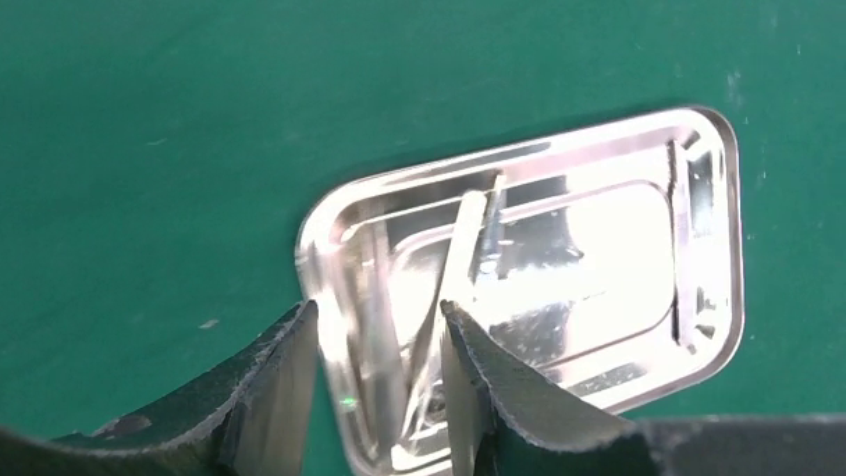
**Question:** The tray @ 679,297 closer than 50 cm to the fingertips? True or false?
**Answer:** true

